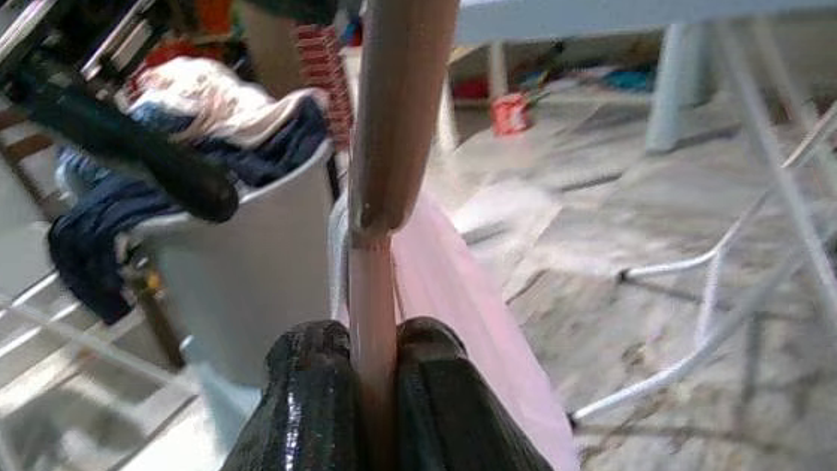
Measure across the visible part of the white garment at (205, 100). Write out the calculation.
Actual size ~ 20.7 cm
Edges: (142, 93), (295, 111)
Size in pixels = sqrt((295 - 142)**2 + (111 - 93)**2) = 154 px
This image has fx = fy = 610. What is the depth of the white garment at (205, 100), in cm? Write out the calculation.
Distance = focal length * actual size / size in pixels = 610 * 20.7 / 154 = 82.0 cm
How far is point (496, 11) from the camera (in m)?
0.626
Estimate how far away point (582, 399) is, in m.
1.093
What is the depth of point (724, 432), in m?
0.968
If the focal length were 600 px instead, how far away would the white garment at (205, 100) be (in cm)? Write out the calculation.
Distance = focal length * actual size / size in pixels = 600 * 20.7 / 154 = 80.6 cm
